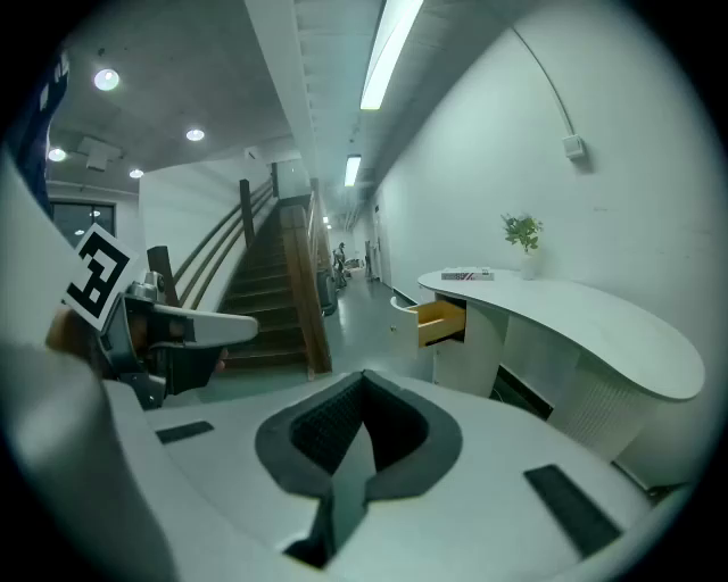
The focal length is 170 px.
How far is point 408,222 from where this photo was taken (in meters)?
2.195

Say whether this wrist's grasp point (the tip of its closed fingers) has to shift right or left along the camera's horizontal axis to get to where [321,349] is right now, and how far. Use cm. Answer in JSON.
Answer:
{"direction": "left", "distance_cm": 33.1}

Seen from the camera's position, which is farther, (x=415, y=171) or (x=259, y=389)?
(x=415, y=171)

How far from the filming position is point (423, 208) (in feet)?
5.745

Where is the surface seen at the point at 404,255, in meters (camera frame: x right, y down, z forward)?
(0.612, -0.522, 2.561)

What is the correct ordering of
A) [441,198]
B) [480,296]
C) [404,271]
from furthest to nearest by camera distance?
[404,271] → [441,198] → [480,296]

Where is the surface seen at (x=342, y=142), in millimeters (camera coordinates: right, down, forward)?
(-325, -2218, 2114)

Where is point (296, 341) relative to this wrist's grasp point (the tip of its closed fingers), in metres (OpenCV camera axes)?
(-0.661, 0.463, 1.468)

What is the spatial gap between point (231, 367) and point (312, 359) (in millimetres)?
924

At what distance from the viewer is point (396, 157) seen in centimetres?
211.3

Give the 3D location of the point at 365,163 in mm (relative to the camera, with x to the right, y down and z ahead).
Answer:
(24, -2443, 2878)

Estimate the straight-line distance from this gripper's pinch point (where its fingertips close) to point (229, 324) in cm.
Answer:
13.1

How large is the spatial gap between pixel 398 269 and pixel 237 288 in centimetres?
252.8

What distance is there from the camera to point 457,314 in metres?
0.721

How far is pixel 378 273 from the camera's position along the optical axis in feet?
14.797

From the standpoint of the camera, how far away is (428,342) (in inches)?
27.18

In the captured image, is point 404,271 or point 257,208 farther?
point 257,208

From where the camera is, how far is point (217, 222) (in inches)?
76.49

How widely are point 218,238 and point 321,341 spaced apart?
86.03 inches

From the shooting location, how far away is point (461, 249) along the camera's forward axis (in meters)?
1.292

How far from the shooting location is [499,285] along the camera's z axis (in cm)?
60.8

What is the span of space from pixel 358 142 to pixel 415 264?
2.075 meters

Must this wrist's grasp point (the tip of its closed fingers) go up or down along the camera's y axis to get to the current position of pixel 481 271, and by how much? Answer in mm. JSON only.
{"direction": "up", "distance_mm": 142}

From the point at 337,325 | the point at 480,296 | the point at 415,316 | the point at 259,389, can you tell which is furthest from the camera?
the point at 337,325

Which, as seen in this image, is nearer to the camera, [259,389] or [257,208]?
[259,389]

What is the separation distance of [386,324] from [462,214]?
4.802ft

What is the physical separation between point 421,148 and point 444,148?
0.445m
